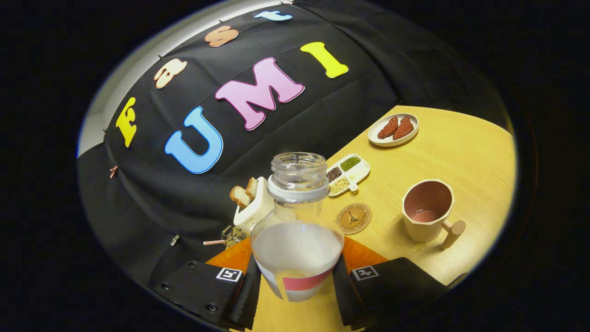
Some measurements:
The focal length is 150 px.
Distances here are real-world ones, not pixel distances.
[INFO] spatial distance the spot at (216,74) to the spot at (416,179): 0.907 m
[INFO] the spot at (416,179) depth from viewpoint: 0.280 m
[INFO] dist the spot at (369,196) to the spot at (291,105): 0.544 m
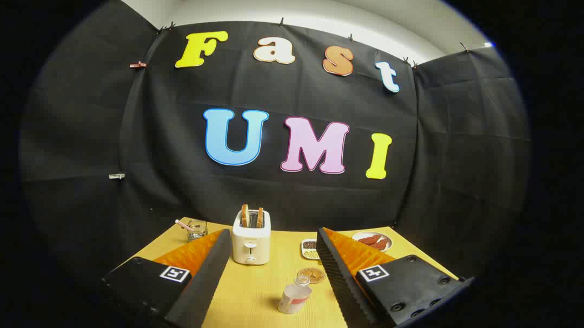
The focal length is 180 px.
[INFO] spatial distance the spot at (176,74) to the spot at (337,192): 1.160 m
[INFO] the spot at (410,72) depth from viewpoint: 1.007 m
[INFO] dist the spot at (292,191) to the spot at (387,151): 0.645 m
